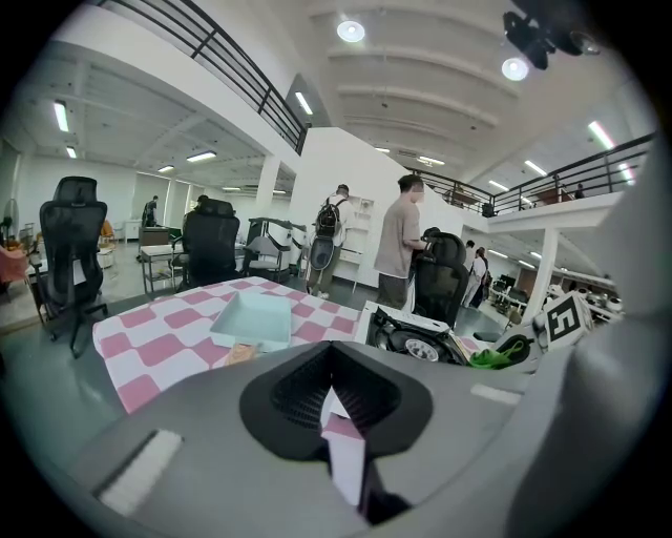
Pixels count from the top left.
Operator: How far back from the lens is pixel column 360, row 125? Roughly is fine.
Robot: Pixel column 360, row 125 lies at roughly 5.5m from the camera.
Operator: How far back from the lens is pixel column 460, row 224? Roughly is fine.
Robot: Pixel column 460, row 224 lies at roughly 2.8m from the camera.
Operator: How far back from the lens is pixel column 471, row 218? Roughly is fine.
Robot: Pixel column 471, row 218 lies at roughly 3.7m from the camera.
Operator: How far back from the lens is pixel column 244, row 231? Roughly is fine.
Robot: Pixel column 244, row 231 lies at roughly 5.9m from the camera.
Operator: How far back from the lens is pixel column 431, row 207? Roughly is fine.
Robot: Pixel column 431, row 207 lies at roughly 2.9m from the camera.
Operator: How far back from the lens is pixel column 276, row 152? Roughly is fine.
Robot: Pixel column 276, row 152 lies at roughly 2.7m from the camera.
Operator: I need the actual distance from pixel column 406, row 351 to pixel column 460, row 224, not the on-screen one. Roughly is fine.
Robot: The 3D distance between pixel column 406, row 351 and pixel column 460, row 224 comes to 3.9m.
